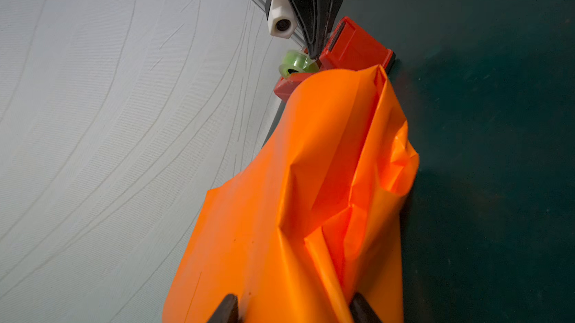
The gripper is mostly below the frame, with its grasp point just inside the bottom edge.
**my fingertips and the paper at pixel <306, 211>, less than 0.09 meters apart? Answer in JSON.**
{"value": true}

